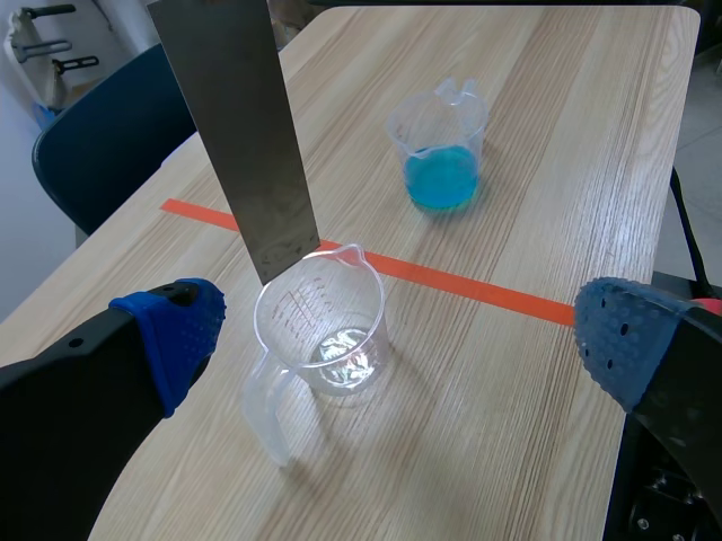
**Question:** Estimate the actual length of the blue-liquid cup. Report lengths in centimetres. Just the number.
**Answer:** 11.5

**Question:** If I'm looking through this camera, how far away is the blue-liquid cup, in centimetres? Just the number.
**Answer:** 46.9

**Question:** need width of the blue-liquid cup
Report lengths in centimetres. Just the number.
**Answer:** 7.7

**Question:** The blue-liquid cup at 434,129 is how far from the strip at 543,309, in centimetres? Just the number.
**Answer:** 22.4

